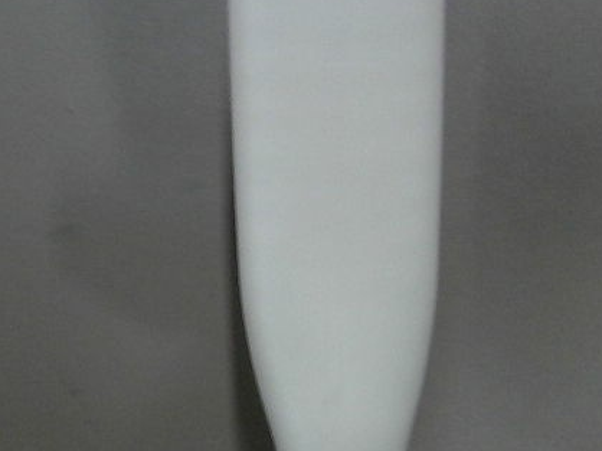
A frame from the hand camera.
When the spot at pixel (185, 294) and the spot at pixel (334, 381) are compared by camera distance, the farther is the spot at pixel (185, 294).
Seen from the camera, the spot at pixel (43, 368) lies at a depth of 23.5 cm.
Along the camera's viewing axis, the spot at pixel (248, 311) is 11.6 cm out.
